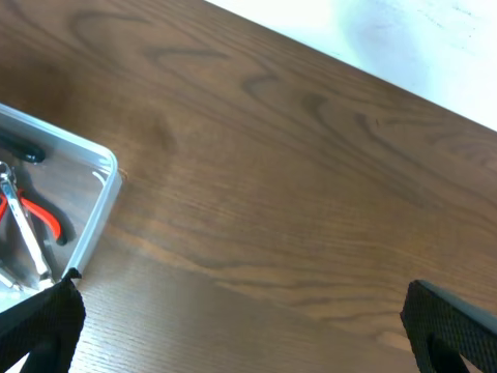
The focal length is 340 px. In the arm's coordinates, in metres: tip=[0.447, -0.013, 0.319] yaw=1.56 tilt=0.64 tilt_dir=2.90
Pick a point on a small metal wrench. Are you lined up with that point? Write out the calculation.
Small metal wrench: pixel (5, 174)
Where the gripper would land if lowered straight down: (196, 264)
Offset right in the picture ~ -0.223 m
Offset up in the picture ~ 0.102 m
Picture right, in the arm's axes = (cos(yaw), sin(yaw)) = (cos(1.56), sin(1.56)) = (0.011, 1.000)
Picture up, in the arm's axes = (-sin(yaw), cos(yaw)) = (-1.000, 0.011)
Move = offset right * picture right + offset up * picture up = -0.223 * (0.011, 1.000) + 0.102 * (-1.000, 0.011) = (-0.104, -0.222) m
Target = tip + move = (0.447, -0.013) + (-0.104, -0.222) = (0.343, -0.235) m
Length of the move = sqrt((-0.104)**2 + (-0.222)**2) = 0.245 m
Lined up (within 0.02 m)? 0.245 >= 0.02, so no
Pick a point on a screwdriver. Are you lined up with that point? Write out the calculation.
Screwdriver: pixel (26, 150)
Where the gripper would land if lowered straight down: (196, 264)
Offset right in the picture ~ -0.204 m
Offset up in the picture ~ 0.132 m
Picture right, in the arm's axes = (cos(yaw), sin(yaw)) = (cos(1.56), sin(1.56)) = (0.011, 1.000)
Picture up, in the arm's axes = (-sin(yaw), cos(yaw)) = (-1.000, 0.011)
Move = offset right * picture right + offset up * picture up = -0.204 * (0.011, 1.000) + 0.132 * (-1.000, 0.011) = (-0.134, -0.203) m
Target = tip + move = (0.447, -0.013) + (-0.134, -0.203) = (0.313, -0.216) m
Length of the move = sqrt((-0.134)**2 + (-0.203)**2) = 0.243 m
Lined up (within 0.02 m)? 0.243 >= 0.02, so no
